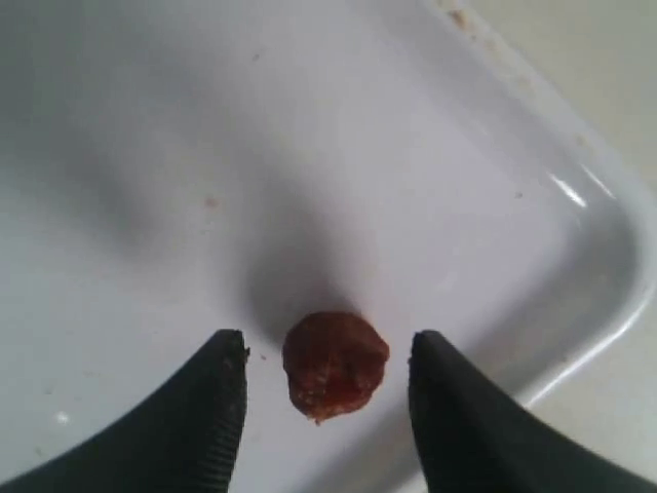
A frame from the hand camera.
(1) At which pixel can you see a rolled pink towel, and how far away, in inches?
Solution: No rolled pink towel in view.
